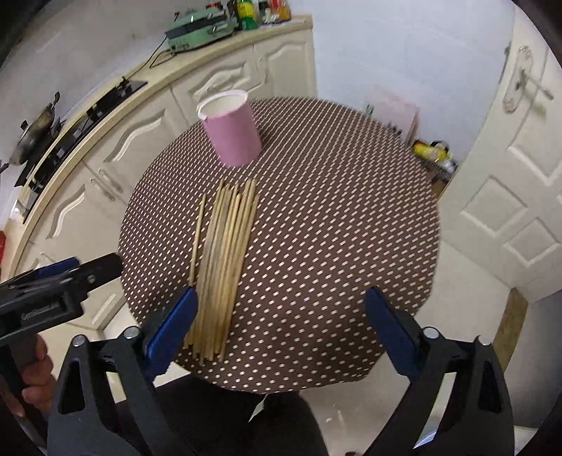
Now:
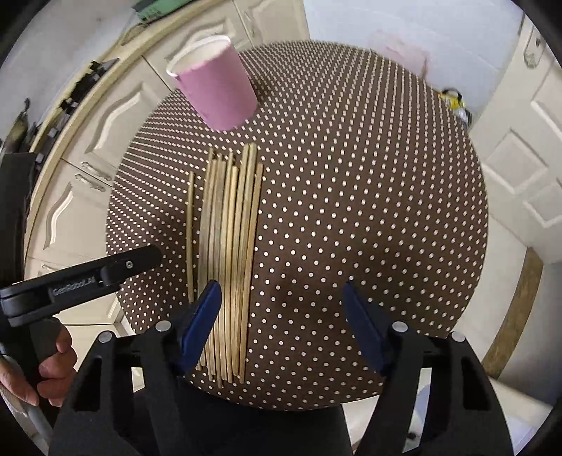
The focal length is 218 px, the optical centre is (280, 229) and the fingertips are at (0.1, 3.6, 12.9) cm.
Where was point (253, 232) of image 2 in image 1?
[246, 243]
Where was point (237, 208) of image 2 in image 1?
[237, 225]
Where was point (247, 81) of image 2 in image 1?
[255, 130]
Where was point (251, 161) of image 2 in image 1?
[251, 192]
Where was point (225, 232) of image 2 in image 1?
[225, 241]
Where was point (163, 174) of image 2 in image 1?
[178, 192]
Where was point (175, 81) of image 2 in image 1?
[203, 122]
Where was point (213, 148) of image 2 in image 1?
[223, 179]
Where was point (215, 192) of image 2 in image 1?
[221, 212]
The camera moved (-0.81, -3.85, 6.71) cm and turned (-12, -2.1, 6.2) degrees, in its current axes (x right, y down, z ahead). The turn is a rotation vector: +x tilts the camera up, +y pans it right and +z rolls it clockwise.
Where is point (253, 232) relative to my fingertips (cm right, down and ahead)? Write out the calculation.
In image 1: (246, 243)
Lens distortion: small
Without the rotation = (246, 243) rotated by (12, 2.1, -6.2) degrees = (253, 200)
Disparity in y = 200 - 232 = -32 px
Pixels from centre = 200 - 229 = -29 px
Depth = (focal length * move down - pixels from centre * move ahead) / disparity = (218 * (-3.85) - (-29) * 6.71) / (-32) = (-839.3 - (-194.59)) / (-32) = -644.71 / (-32) = 20.1 cm
Right of the camera = (x - centre x) * depth / focal length = (253 - 280) * 20.1 / 218 = -2.5 cm
Down from the camera = (y - centre y) * depth / focal length = (232 - 229) * 20.1 / 218 = 0.3 cm
Offset = (right, down, depth) - fingertips = (-2.5, 0.3, 20.1) - (0.1, 3.6, 12.9) = (-2.6, -3.3, 7.2) cm
If I closed now, would that point be between the fingertips? no
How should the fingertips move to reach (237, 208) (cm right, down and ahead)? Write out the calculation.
In image 1: (237, 225)
Lens distortion: small
Without the rotation = (237, 225) rotated by (12, 2.1, -6.2) degrees = (242, 183)
Disparity in y = 183 - 208 = -25 px
Pixels from centre = 183 - 229 = -46 px
Depth = (focal length * move down - pixels from centre * move ahead) / disparity = (218 * (-3.85) - (-46) * 6.71) / (-25) = (-839.3 - (-308.66)) / (-25) = -530.64 / (-25) = 21.2 cm
Right of the camera = (x - centre x) * depth / focal length = (237 - 280) * 21.2 / 218 = -4.2 cm
Down from the camera = (y - centre y) * depth / focal length = (208 - 229) * 21.2 / 218 = -2.0 cm
Offset = (right, down, depth) - fingertips = (-4.2, -2.0, 21.2) - (0.1, 3.6, 12.9) = (-4.3, -5.6, 8.3) cm
If I closed now, would that point be between the fingertips? no
